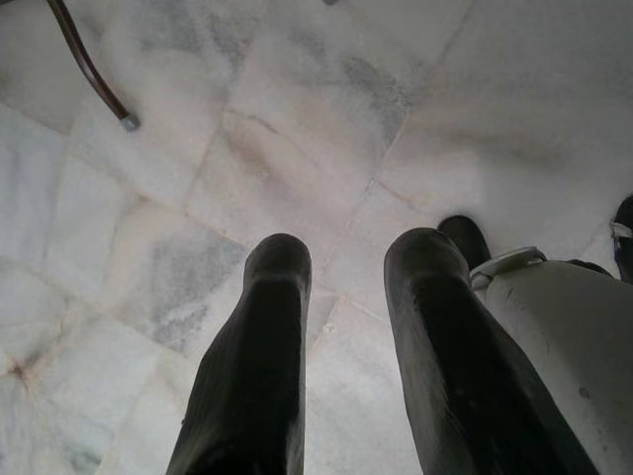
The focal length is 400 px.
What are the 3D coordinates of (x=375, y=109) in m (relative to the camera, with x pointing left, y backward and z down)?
(-0.084, -0.600, -0.190)

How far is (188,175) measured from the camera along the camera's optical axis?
67.9cm

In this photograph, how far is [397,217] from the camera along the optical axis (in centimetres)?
60.7

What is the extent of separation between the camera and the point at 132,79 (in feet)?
2.252

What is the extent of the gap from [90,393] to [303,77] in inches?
27.99

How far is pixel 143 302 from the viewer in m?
0.731

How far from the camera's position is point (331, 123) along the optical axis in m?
0.616

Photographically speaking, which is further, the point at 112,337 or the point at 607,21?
the point at 112,337

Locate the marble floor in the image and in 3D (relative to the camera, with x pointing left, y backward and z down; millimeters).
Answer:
(298, 148), at (32, -631, -138)

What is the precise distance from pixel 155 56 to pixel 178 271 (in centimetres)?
36.1

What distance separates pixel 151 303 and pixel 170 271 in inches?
2.87

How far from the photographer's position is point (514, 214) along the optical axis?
0.573m

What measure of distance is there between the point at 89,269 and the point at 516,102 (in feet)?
2.512

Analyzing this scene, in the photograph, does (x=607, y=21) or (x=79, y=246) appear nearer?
(x=607, y=21)

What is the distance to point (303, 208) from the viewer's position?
2.096 feet

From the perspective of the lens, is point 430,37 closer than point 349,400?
Yes

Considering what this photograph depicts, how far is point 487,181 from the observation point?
1.889 ft

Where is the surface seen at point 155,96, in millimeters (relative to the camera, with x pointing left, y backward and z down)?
(272, -679, -237)
